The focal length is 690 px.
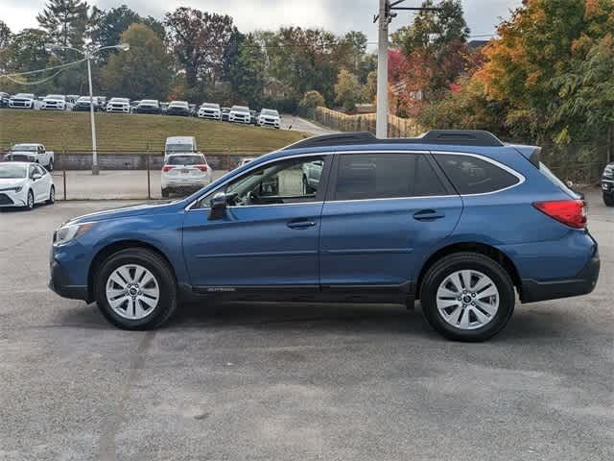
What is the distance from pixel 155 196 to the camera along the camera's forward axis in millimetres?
25234

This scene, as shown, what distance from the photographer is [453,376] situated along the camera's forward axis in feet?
16.3

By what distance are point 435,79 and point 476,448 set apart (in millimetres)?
38219

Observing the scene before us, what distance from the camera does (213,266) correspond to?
6.12 meters

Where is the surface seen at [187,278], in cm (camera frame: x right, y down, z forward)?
(-107, 43, 617)

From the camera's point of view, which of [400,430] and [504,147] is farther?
[504,147]

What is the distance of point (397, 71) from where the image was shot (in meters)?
46.5

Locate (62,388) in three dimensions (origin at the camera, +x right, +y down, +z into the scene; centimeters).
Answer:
(-169, 109, 476)

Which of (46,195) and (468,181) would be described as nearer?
(468,181)

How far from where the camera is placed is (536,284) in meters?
5.81

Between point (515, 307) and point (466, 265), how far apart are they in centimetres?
179

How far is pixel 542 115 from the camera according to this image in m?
25.6

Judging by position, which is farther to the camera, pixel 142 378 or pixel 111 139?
pixel 111 139

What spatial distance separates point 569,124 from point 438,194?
21.0m

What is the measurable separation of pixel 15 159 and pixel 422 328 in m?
32.6

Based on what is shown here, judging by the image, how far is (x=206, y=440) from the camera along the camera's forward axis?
3.91 m

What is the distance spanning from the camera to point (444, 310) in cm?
585

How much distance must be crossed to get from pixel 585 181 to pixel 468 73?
12.8 metres

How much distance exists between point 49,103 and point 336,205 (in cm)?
6605

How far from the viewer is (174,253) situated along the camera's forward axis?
6.15 meters

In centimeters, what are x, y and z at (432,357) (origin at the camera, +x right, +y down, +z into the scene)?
(99, 101, 544)

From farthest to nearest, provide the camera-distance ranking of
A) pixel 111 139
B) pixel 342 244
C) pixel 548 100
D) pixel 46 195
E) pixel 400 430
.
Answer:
1. pixel 111 139
2. pixel 548 100
3. pixel 46 195
4. pixel 342 244
5. pixel 400 430

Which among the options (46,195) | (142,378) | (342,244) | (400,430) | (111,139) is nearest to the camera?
(400,430)
